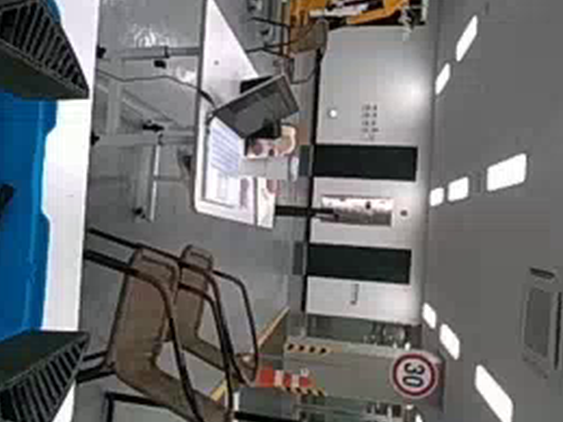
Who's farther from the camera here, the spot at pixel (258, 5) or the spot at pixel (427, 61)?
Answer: the spot at pixel (427, 61)
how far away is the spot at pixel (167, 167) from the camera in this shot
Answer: 2.75 meters
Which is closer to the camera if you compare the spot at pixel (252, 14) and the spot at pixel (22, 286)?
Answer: the spot at pixel (22, 286)
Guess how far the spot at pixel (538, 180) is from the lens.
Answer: 4.48 meters
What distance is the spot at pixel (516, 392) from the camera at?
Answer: 4.58 meters
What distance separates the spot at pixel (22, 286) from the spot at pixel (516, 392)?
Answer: 5.12 meters
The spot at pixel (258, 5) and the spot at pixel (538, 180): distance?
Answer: 3.15 meters
